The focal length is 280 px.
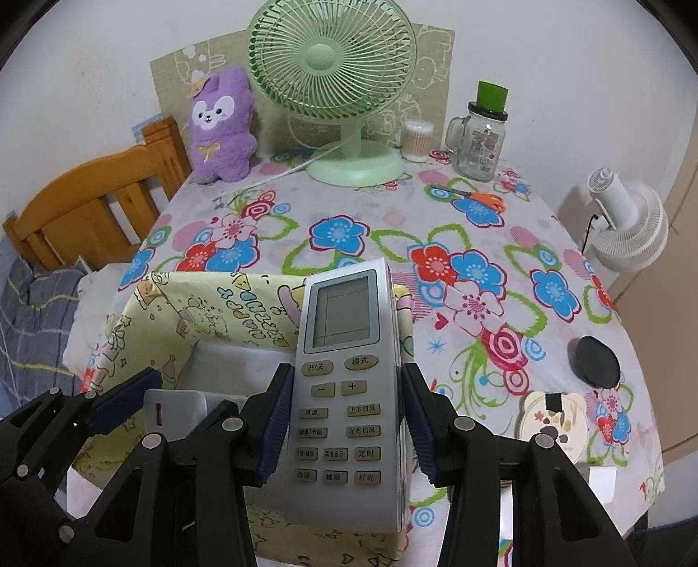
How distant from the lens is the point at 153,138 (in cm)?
41.2

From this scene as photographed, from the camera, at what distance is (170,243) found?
35.1 centimetres

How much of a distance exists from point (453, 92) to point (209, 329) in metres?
0.594

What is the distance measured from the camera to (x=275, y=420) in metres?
0.082

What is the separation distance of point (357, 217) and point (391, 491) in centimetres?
33.7

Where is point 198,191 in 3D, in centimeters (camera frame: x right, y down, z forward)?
(-28.4, -17.9, 45.1)

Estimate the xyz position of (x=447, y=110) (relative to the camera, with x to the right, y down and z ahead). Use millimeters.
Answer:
(205, -365, 476)

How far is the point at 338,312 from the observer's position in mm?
127

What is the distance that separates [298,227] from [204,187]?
10.03 inches

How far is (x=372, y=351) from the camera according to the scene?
10.8 centimetres

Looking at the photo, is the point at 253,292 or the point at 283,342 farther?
the point at 283,342

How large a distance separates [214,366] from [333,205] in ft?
0.883

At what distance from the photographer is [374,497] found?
0.072m

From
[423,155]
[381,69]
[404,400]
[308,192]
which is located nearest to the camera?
[404,400]

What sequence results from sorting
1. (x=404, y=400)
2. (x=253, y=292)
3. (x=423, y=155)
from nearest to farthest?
(x=404, y=400), (x=253, y=292), (x=423, y=155)

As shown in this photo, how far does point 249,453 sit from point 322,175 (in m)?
0.432

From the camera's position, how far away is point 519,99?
0.431 metres

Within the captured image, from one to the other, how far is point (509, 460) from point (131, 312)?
230mm

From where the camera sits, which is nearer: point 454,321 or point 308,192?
point 454,321

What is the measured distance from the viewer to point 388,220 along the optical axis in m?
0.365

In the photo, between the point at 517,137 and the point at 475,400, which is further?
the point at 517,137

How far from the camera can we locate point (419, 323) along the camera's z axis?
0.258 meters

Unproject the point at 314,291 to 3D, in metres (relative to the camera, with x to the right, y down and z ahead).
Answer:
(-0.017, 0.004, 0.141)
